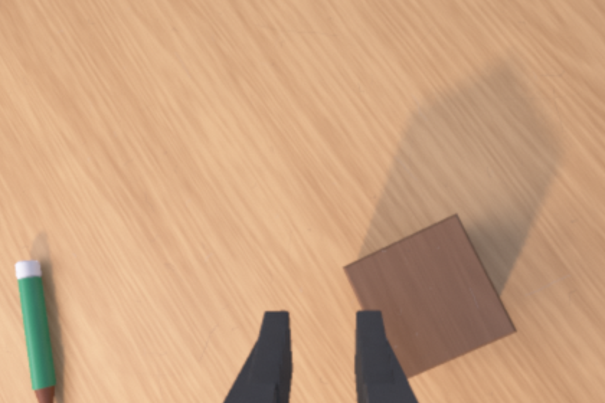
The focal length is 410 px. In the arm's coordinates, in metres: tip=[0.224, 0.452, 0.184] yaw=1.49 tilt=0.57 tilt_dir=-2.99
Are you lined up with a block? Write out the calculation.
Block: pixel (431, 297)
Spot straight below the gripper: (354, 316)
Offset right in the image: about 0.032 m
Offset up in the image: about 0.010 m
Image right, in the arm's axes = (cos(yaw), sin(yaw)) = (cos(1.49), sin(1.49)) = (0.081, 0.997)
Image up, in the arm's axes = (-sin(yaw), cos(yaw)) = (-0.997, 0.081)
Move = offset right * image right + offset up * image up = 0.032 * (0.081, 0.997) + 0.010 * (-0.997, 0.081) = (-0.007, 0.033) m
New position = tip + move = (0.224, 0.452) + (-0.007, 0.033) = (0.217, 0.485) m
Distance to move = sqrt((-0.007)^2 + 0.033^2) = 0.034 m
Lined up (within 0.02 m)? 0.034 >= 0.02, so no
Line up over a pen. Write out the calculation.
Pen: pixel (38, 337)
Spot straight below the gripper: (354, 316)
Offset right in the image: about -0.166 m
Offset up in the image: about -0.011 m
Image right, in the arm's axes = (cos(yaw), sin(yaw)) = (cos(1.49), sin(1.49)) = (0.081, 0.997)
Image up, in the arm's axes = (-sin(yaw), cos(yaw)) = (-0.997, 0.081)
Move = offset right * image right + offset up * image up = -0.166 * (0.081, 0.997) + (-0.011) * (-0.997, 0.081) = (-0.002, -0.166) m
New position = tip + move = (0.224, 0.452) + (-0.002, -0.166) = (0.222, 0.286) m
Distance to move = sqrt((-0.002)^2 + (-0.166)^2) = 0.166 m
Lined up before moving (within 0.02 m)? 0.166 >= 0.02, so no
